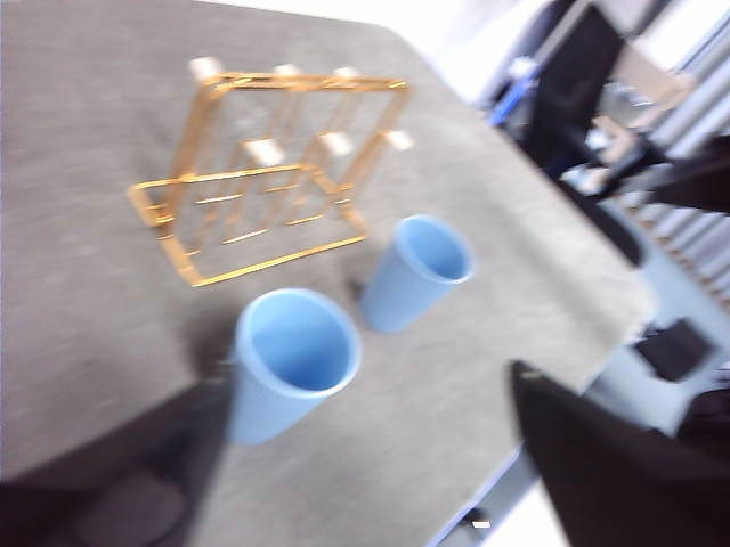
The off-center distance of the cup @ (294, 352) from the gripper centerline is 0.06 meters to the left.
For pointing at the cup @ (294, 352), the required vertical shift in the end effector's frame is down.
